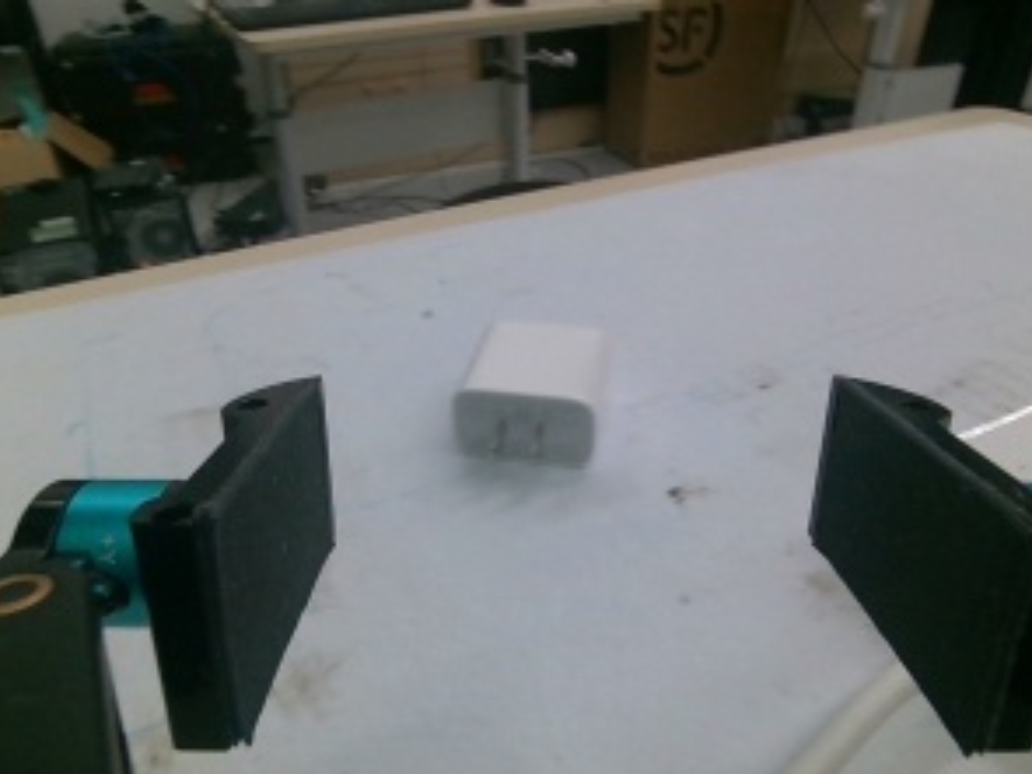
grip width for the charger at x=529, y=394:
4.5 centimetres.
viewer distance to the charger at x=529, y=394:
24.4 centimetres.
